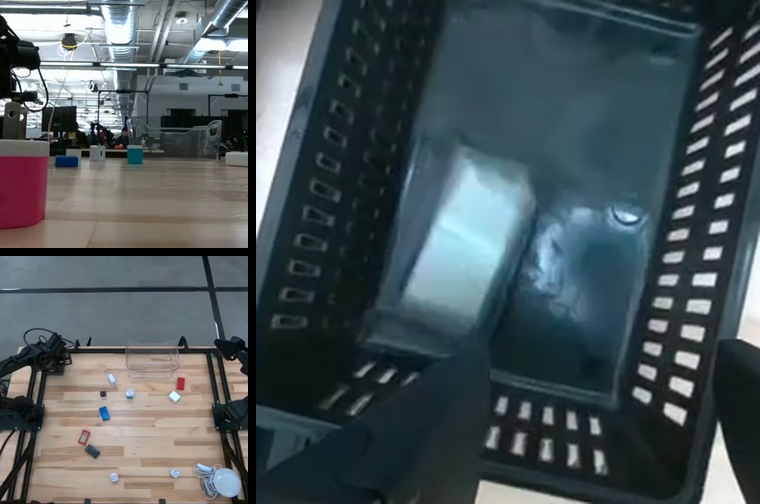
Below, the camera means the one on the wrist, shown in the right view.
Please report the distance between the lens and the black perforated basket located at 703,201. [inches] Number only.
6.5
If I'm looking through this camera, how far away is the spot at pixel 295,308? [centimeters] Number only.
15.6
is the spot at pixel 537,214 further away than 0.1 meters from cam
yes
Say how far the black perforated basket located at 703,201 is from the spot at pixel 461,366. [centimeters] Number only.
10.0
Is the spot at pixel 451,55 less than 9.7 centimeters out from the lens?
no
